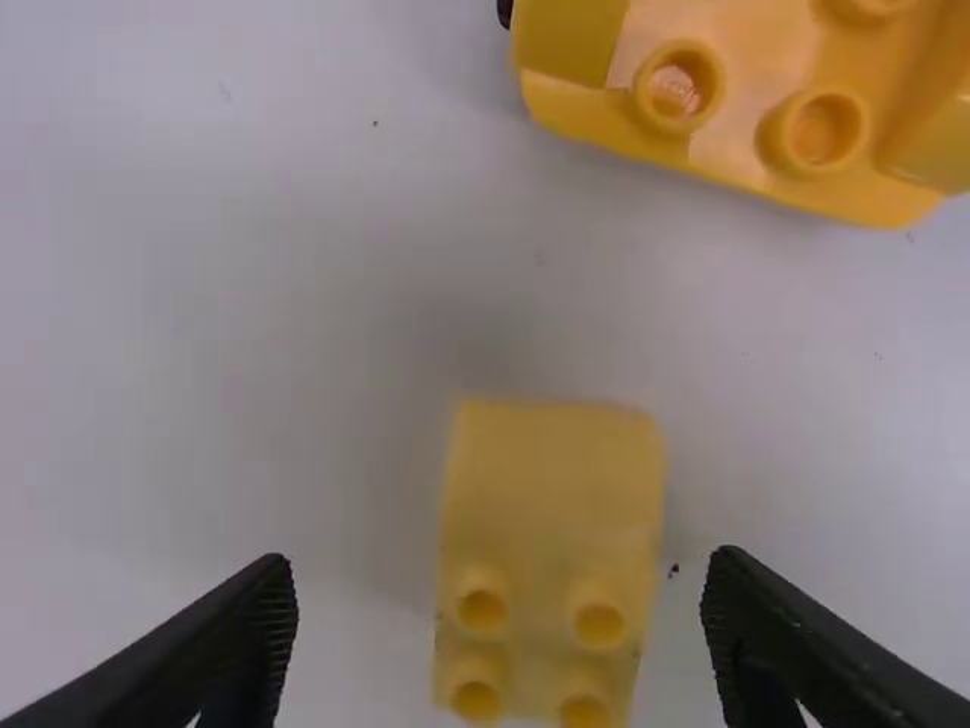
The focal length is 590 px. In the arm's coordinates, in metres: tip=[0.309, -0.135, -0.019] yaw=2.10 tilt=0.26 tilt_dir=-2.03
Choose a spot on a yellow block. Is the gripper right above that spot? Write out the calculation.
Yellow block: at (547, 533)
Where the gripper would land: (501, 584)
Gap right in the picture ≈ 0.007 m
Gap up in the picture ≈ 0.014 m
Picture right, in the arm's axes = (cos(yaw), sin(yaw)) = (cos(2.10), sin(2.10)) = (-0.505, 0.863)
Picture up, in the arm's axes = (-sin(yaw), cos(yaw)) = (-0.863, -0.505)
Move = gap right × picture right + gap up × picture up = 0.007 × (-0.505, 0.863) + 0.014 × (-0.863, -0.505) = (-0.016, -0.001) m
New position = tip + move = (0.309, -0.135) + (-0.016, -0.001) = (0.293, -0.136) m
Length of the move = √((-0.016)² + (-0.001)²) = 0.016 m
Lined up (within 0.02 m)? 0.016 < 0.02, so yes
